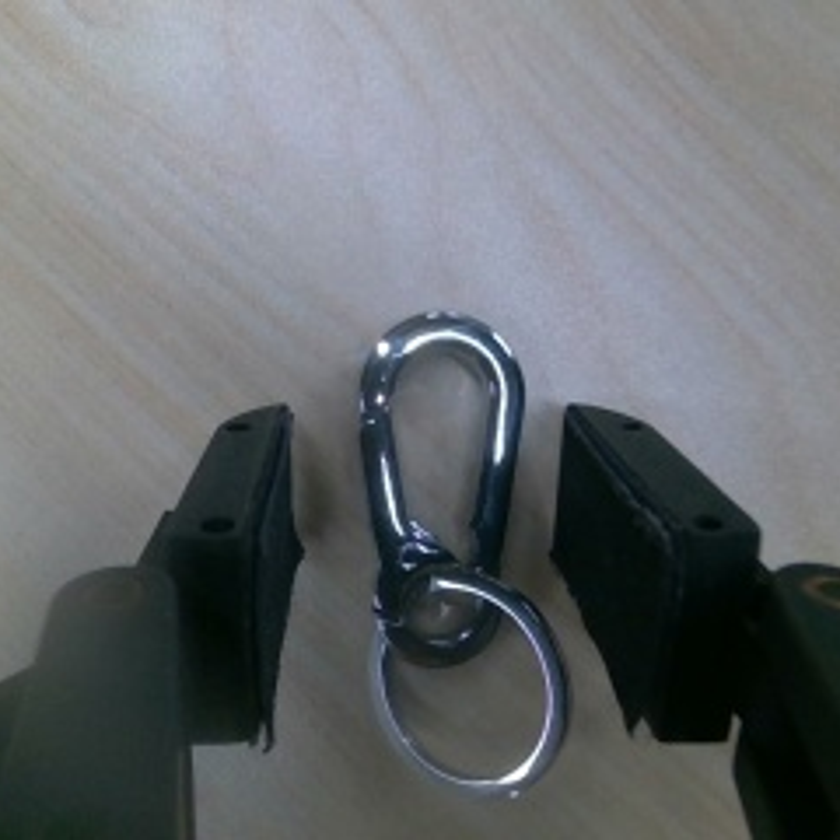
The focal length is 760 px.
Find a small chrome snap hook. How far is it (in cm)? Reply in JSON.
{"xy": [425, 579], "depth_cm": 9.6}
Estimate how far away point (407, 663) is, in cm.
11.3
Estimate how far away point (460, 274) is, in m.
0.111
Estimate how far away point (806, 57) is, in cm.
10.7
